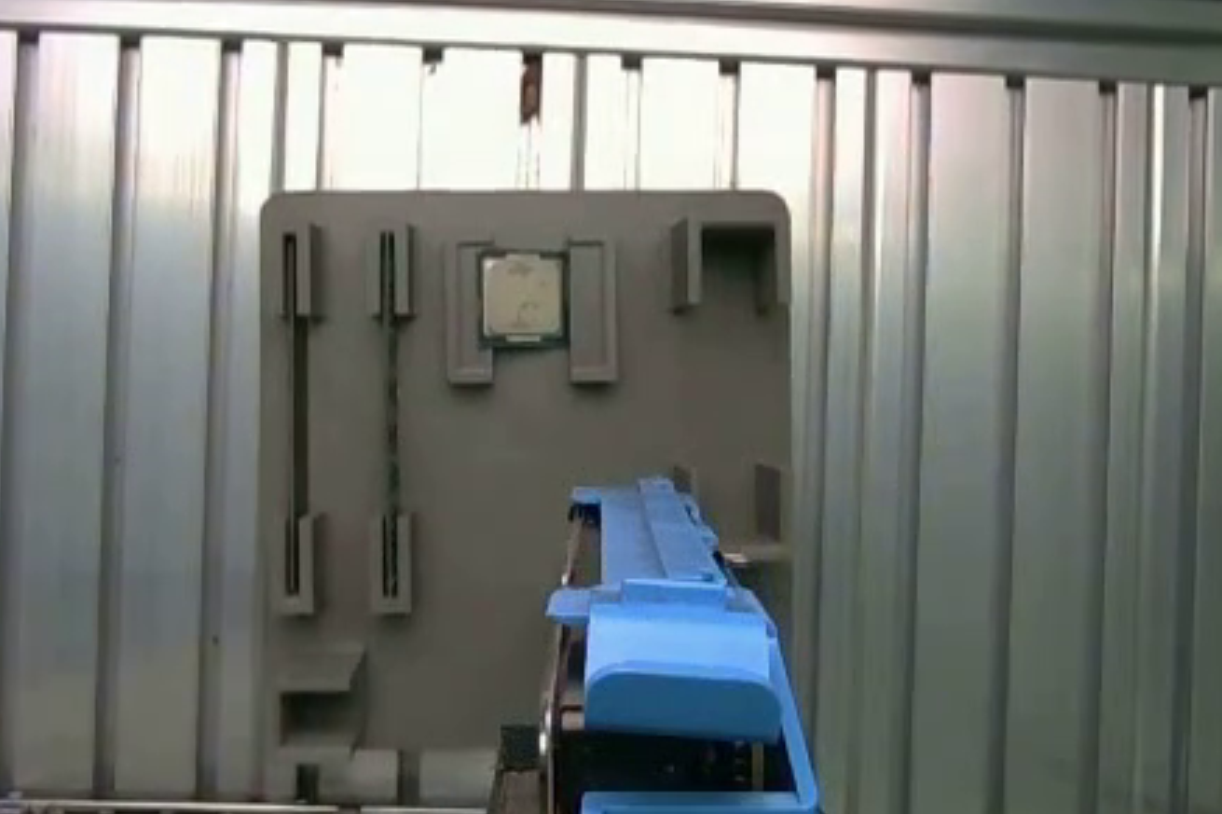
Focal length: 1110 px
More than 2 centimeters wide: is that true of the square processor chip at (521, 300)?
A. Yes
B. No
A
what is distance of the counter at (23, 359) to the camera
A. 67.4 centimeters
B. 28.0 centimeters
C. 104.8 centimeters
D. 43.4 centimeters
D
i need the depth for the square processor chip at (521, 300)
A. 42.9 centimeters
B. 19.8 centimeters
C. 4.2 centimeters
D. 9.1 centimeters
A
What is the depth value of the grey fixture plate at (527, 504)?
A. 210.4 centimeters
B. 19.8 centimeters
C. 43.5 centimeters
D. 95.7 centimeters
C
